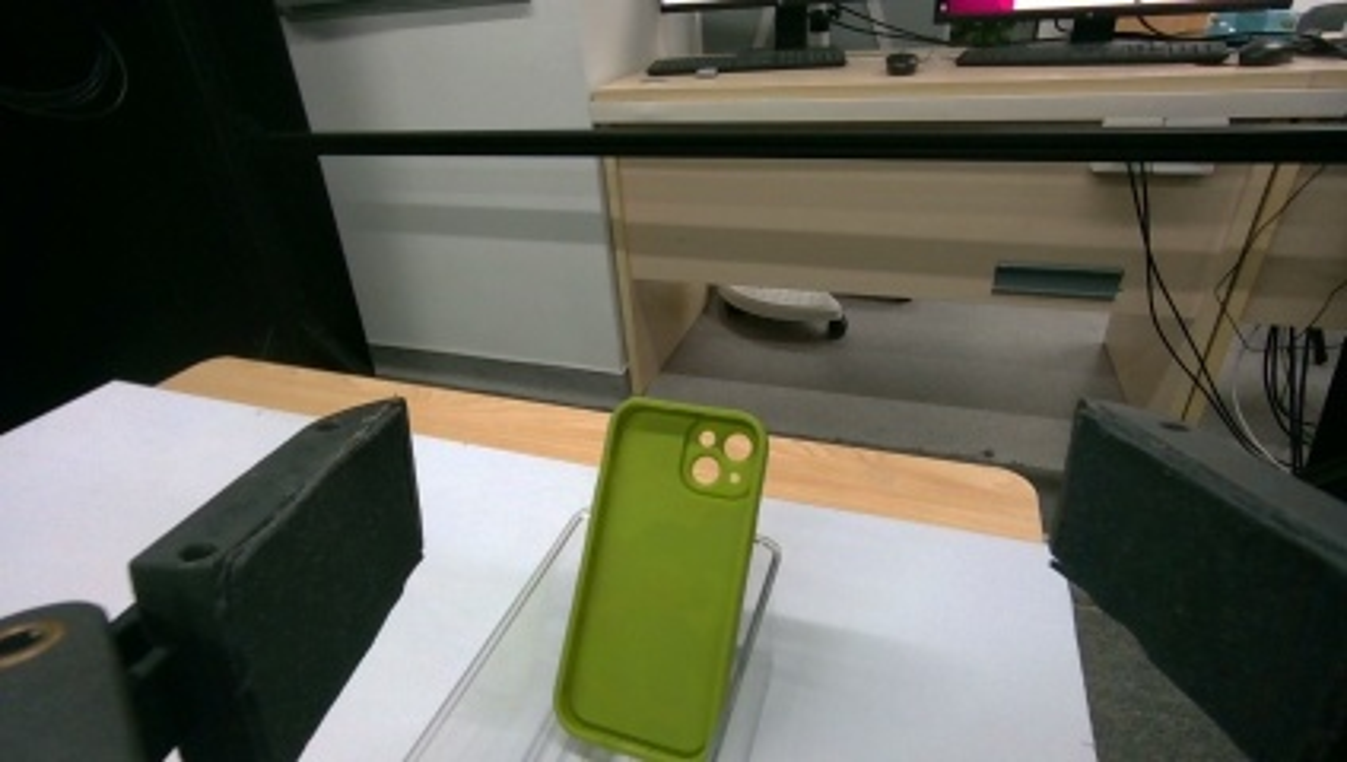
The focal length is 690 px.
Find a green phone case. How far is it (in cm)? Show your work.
Position in the image: (646, 655)
Edges: (584, 563), (743, 595)
Size in the image = sqrt((743 - 584)^2 + (595 - 563)^2) = 162 px
Actual size: about 7.5 cm
Distance from the camera = focal length * actual size / size in the image = 690 * 7.5 / 162 = 31.9 cm
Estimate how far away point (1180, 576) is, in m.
0.074
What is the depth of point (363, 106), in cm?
158.5
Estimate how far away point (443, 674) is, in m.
0.341
